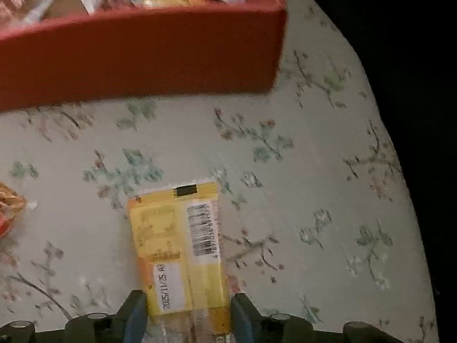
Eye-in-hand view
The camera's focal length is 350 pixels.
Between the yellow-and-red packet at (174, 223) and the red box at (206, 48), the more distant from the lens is the red box.
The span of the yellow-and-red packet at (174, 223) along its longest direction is 2 inches.
